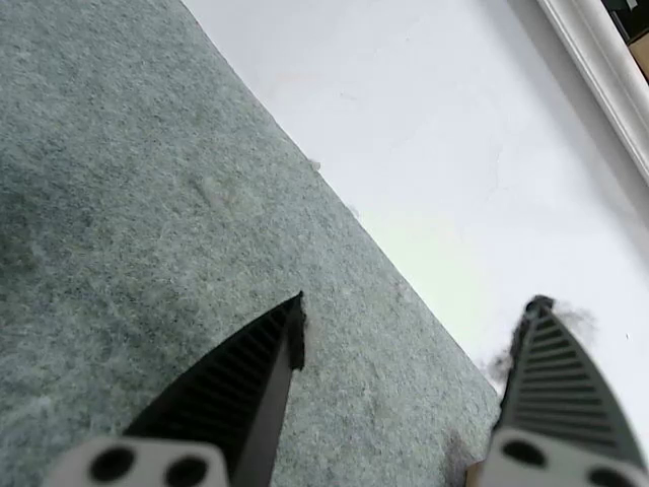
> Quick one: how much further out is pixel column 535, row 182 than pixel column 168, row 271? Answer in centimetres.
Around 17.0 centimetres.
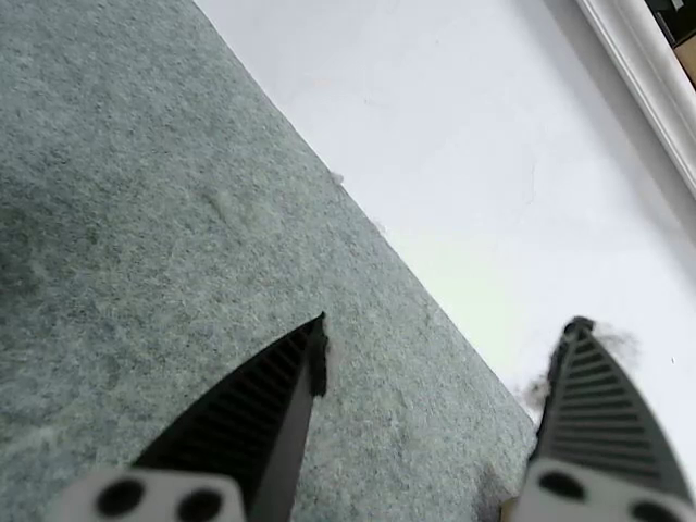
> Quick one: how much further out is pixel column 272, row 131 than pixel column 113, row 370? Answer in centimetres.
Around 20.7 centimetres.
